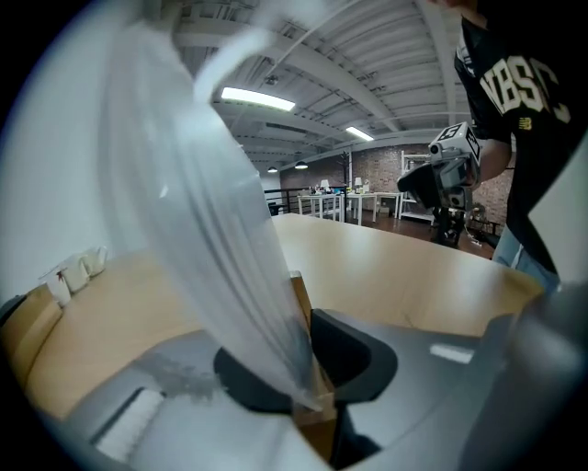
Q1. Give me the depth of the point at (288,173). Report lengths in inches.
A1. I'd estimate 222.7 in.

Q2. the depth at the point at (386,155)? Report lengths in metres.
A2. Somewhere near 3.644 m.

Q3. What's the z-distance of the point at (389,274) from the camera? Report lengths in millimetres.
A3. Close to 187 mm.

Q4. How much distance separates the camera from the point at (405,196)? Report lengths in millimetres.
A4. Roughly 3418 mm from the viewpoint.

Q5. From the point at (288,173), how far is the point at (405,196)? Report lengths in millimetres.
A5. About 4540 mm apart.

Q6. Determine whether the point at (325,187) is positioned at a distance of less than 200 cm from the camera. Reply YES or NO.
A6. NO.

